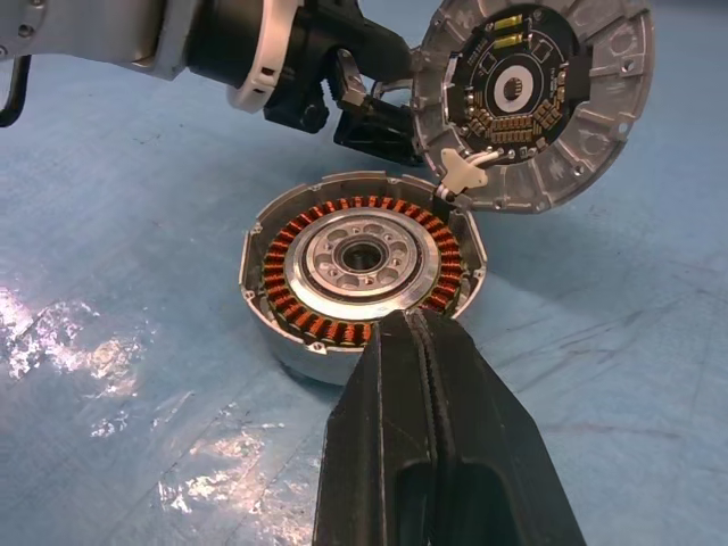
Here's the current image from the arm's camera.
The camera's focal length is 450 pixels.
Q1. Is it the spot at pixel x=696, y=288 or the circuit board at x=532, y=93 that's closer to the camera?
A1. The circuit board at x=532, y=93 is closer.

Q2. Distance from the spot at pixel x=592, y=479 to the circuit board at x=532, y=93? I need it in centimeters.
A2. Looks like 14 cm.

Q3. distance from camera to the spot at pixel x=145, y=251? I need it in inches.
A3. About 9 in.

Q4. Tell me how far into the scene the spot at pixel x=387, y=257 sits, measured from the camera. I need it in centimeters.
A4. Estimated at 18 cm.

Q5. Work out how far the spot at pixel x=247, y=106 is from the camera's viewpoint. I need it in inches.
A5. 8 in, roughly.

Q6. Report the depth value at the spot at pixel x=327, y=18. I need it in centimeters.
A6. Around 19 cm.

